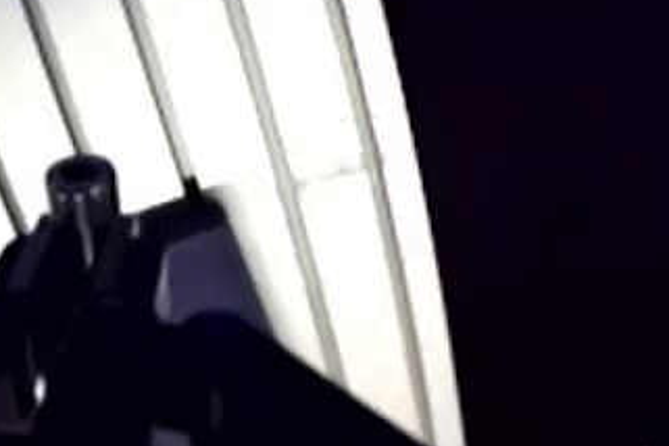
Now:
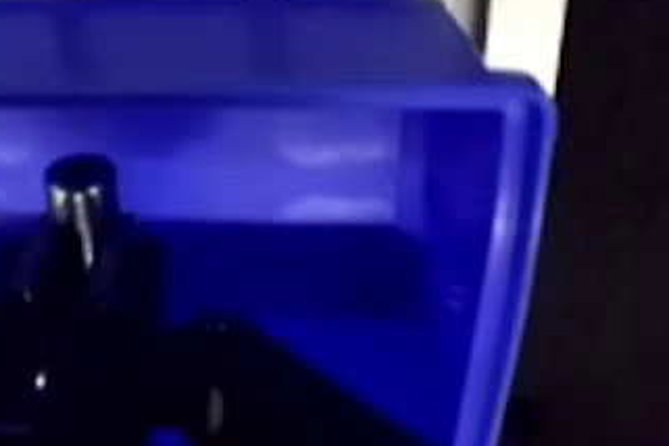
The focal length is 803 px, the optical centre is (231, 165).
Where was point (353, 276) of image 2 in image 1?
out of view
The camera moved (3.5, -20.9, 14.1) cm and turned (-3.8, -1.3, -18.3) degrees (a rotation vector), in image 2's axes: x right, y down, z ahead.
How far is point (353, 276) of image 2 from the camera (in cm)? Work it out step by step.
Same point in image 1: out of view, so can't triangulate
Estimated depth ≈ 21.2 cm
